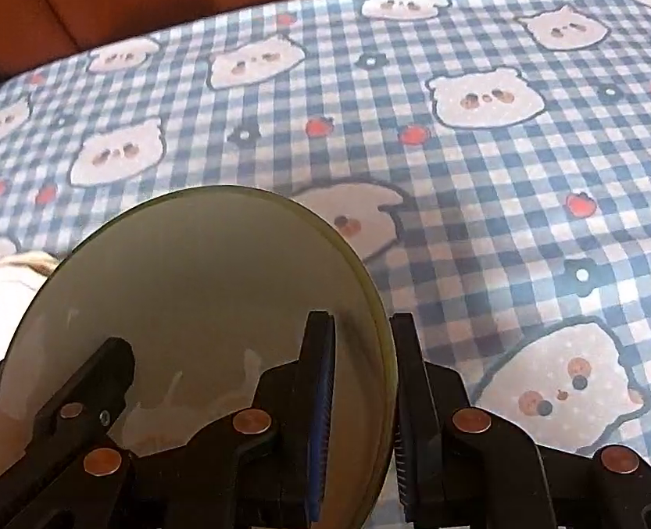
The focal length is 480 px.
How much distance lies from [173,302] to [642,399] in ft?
0.872

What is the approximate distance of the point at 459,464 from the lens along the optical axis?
0.247ft

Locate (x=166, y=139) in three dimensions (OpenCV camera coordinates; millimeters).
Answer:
(-148, -111, 415)

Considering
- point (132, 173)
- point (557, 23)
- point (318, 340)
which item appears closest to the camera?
point (318, 340)

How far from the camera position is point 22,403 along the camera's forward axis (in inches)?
5.00

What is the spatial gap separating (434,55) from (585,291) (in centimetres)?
27.6

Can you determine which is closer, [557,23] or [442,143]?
[442,143]

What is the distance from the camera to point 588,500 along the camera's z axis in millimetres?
65

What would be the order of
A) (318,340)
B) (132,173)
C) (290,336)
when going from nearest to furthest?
(318,340) → (290,336) → (132,173)

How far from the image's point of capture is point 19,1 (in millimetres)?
434

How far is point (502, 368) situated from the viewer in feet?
0.879

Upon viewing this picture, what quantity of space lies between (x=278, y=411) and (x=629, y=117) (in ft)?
1.371

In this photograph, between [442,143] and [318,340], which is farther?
[442,143]

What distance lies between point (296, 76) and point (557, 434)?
1.236ft

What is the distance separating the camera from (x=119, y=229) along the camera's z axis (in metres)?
0.151

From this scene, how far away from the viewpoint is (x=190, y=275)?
0.504 ft

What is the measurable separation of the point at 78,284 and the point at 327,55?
1.247ft

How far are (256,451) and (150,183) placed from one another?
0.353 m

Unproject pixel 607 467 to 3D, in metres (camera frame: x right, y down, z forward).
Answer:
(0.045, 0.035, 0.065)

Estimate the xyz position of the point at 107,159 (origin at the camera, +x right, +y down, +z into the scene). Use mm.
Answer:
(-206, -93, 412)

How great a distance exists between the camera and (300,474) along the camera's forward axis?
0.074m

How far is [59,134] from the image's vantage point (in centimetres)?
44.9
